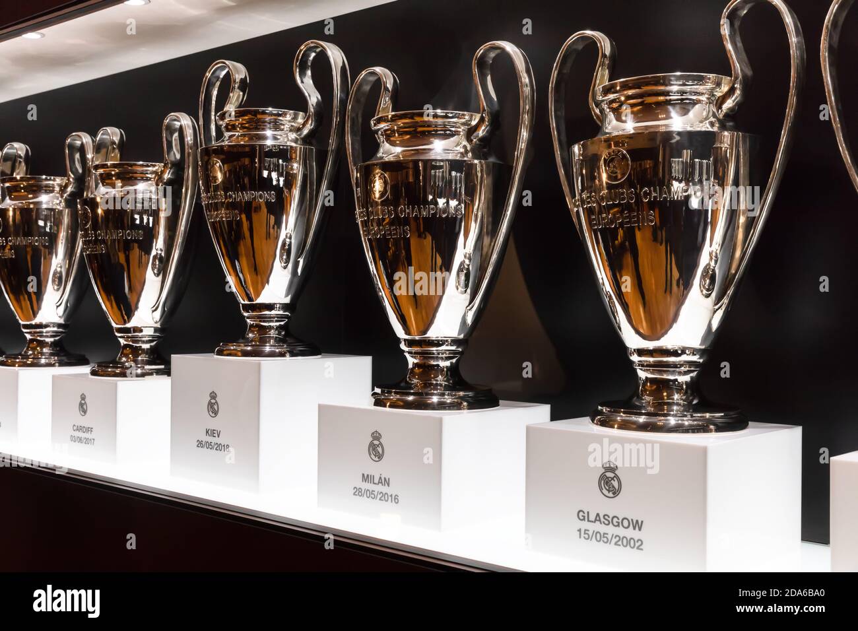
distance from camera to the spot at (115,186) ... 3.60m
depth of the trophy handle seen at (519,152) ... 2.83m
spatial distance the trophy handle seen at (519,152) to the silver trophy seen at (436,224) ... 0.21m
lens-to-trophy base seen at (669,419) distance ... 2.50m
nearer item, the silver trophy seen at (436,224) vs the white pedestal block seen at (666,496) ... the white pedestal block
